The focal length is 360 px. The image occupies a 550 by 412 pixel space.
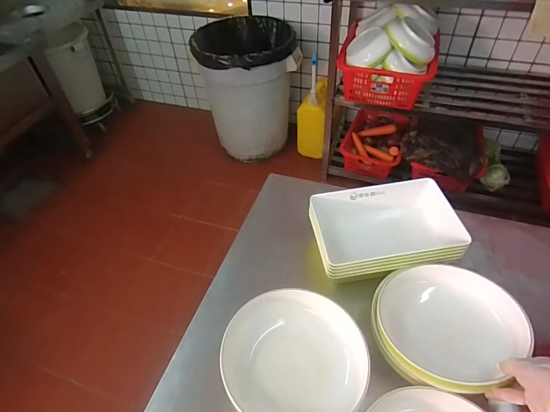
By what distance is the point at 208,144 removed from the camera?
2.422 m

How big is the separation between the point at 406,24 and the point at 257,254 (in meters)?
1.209

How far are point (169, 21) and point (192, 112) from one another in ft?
1.938

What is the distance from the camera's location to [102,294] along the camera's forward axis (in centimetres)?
182.6

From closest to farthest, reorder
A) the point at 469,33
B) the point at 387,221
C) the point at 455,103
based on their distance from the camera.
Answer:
the point at 387,221 → the point at 469,33 → the point at 455,103

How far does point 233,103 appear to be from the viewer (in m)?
1.988

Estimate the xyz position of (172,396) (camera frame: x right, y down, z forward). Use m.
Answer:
(-0.185, 0.347, 0.660)

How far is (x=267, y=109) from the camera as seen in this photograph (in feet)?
6.815

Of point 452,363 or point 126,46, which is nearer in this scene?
point 452,363

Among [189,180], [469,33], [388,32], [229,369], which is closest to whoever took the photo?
[229,369]

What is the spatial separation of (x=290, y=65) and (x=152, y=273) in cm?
131.2

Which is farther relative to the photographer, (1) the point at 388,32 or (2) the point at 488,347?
(1) the point at 388,32

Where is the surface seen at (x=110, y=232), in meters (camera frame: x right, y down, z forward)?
(-0.939, 0.153, 2.083)

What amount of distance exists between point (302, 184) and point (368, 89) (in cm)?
82.8

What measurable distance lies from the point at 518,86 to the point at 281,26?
128.0 cm

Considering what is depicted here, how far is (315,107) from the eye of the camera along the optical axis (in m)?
2.046

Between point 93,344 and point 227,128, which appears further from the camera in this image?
point 227,128

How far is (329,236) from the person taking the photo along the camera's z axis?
841 mm

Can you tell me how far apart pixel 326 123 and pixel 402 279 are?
1.266m

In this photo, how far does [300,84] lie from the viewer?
2.283 m

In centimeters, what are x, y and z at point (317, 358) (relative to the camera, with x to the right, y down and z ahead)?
(7.1, 25.9, 61.6)

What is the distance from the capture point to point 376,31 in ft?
5.177

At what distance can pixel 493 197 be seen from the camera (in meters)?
1.918
